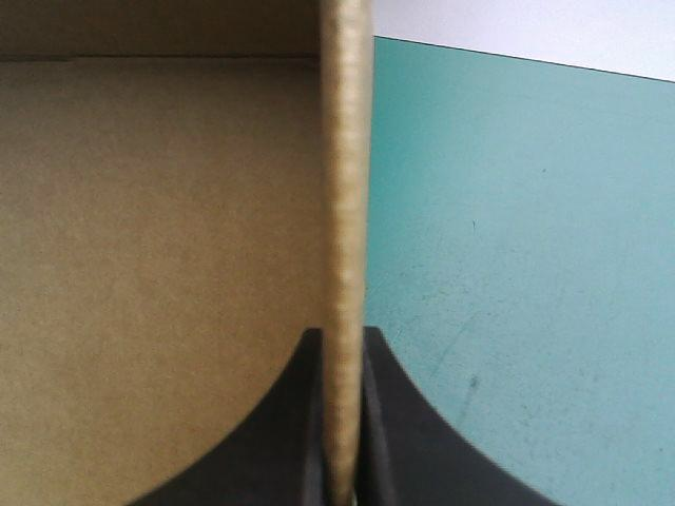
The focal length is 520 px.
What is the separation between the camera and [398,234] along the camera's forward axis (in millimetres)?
494

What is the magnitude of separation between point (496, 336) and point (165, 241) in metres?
0.326

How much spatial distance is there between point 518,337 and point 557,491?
0.113 meters

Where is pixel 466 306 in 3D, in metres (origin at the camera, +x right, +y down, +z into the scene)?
(0.112, 0.067, 0.449)

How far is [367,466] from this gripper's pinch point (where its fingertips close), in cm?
4.5

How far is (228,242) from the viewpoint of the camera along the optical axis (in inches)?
7.10

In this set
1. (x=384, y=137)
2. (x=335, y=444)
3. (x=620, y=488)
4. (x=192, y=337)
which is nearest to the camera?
(x=335, y=444)

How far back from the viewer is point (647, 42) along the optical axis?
550mm

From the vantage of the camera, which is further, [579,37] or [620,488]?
[579,37]

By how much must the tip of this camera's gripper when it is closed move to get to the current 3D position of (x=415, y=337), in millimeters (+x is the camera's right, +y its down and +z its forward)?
(65, 61, 321)

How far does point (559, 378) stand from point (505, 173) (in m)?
0.197

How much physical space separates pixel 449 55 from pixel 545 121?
0.453 ft

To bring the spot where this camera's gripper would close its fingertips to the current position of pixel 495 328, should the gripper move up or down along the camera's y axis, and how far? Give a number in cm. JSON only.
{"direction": "down", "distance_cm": 5.1}

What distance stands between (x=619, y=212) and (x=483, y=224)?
11.7 cm

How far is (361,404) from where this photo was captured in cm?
8.7

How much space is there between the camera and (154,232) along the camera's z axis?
7.22 inches

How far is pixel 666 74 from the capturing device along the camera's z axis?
20.92 inches

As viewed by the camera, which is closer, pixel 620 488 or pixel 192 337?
pixel 192 337

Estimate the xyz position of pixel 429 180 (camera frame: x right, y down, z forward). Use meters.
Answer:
(0.093, -0.048, 0.517)

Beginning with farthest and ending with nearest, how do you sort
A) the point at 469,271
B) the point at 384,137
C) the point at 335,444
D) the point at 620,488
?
1. the point at 384,137
2. the point at 469,271
3. the point at 620,488
4. the point at 335,444

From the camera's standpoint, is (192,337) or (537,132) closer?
(192,337)

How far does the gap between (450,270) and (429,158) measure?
126mm

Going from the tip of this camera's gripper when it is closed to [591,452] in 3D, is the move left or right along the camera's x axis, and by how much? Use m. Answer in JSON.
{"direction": "right", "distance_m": 0.183}

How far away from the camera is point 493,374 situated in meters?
0.418

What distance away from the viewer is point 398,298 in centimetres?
46.2

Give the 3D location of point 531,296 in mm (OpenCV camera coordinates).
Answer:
(165, 58, 444)

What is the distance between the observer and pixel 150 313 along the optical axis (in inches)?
7.22
